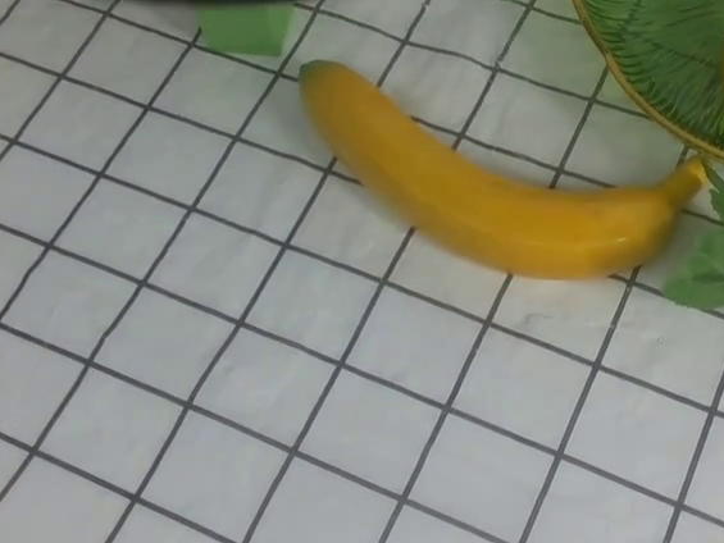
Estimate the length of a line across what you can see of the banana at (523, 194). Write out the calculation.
Physical size ≈ 15.6 cm
Endpoints: (325, 141), (672, 234)
Apparent size = √((672 - 325)² + (234 - 141)²) = 359 px
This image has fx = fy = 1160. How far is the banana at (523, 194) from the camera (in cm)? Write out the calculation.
Distance from the camera = focal length × physical size / apparent size = 1160 × 15.6 / 359 = 50.4 cm
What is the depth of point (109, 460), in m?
0.460
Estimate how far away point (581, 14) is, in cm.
51.2
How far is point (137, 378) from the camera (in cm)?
47.7
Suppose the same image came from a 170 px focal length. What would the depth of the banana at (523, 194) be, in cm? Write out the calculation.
Distance from the camera = focal length × physical size / apparent size = 170 × 15.6 / 359 = 7.4 cm
